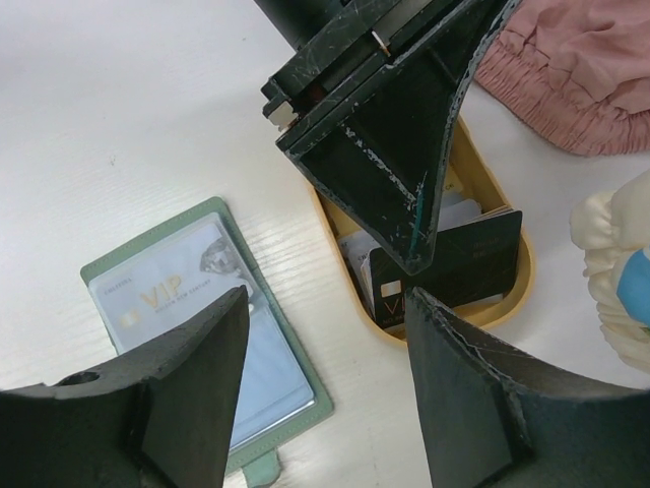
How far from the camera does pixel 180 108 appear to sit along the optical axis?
0.329 metres

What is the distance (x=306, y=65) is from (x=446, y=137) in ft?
0.192

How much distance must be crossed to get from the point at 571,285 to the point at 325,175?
193 mm

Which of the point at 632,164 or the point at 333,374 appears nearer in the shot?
the point at 333,374

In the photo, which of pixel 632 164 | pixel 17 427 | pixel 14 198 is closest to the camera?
pixel 17 427

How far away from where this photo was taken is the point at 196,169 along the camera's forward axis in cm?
31.3

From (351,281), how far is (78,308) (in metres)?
0.181

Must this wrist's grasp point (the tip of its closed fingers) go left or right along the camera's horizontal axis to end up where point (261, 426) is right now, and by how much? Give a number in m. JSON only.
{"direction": "left", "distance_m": 0.037}

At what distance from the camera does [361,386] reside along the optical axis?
0.860 feet

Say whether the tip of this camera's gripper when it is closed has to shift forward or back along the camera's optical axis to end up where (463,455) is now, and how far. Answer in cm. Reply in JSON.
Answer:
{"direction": "back", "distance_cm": 6.5}

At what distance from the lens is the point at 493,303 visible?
0.856ft

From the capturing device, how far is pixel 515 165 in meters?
0.298

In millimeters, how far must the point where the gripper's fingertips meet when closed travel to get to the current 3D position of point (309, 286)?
134

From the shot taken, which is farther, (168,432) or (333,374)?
(333,374)

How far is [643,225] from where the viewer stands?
0.126 metres

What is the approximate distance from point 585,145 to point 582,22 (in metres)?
0.078

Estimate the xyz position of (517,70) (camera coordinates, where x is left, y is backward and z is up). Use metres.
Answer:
(-0.132, -0.299, 0.119)

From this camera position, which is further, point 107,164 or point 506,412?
point 107,164

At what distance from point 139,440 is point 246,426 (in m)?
0.203

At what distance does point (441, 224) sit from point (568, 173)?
10.5 centimetres

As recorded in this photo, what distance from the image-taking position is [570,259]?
276 mm

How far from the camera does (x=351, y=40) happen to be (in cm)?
14.0

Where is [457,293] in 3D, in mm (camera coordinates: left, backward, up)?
(-77, -254, -29)

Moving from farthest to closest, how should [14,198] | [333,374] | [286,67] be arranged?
[14,198] → [333,374] → [286,67]

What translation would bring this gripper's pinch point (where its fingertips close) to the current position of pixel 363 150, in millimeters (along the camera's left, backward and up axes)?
(-14, -15, 52)

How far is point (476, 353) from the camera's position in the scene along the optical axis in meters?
0.088

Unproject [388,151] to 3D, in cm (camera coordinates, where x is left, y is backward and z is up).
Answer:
(-2.4, -16.5, 3.4)
